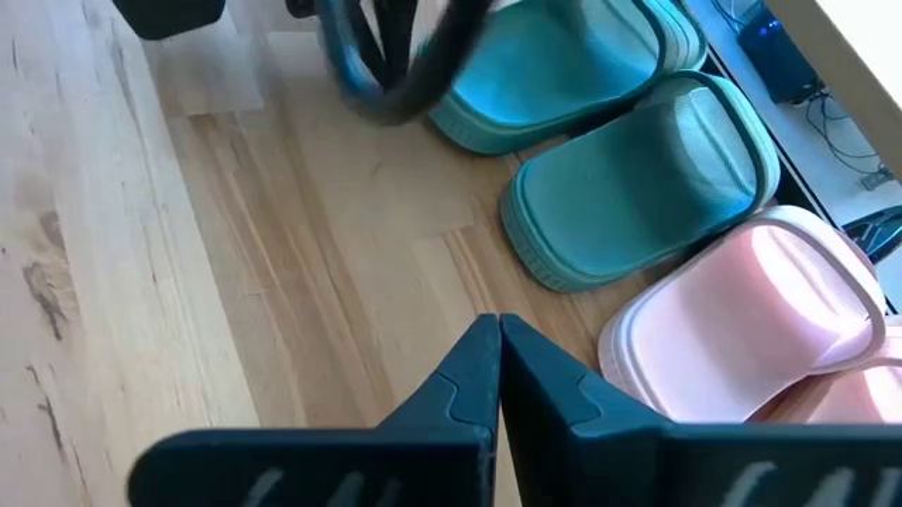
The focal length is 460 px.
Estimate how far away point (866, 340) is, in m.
0.250
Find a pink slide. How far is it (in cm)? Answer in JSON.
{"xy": [763, 317], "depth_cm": 26.3}
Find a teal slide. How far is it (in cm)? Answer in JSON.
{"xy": [658, 180], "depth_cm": 28.7}
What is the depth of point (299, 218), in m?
0.209
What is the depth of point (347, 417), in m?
0.184
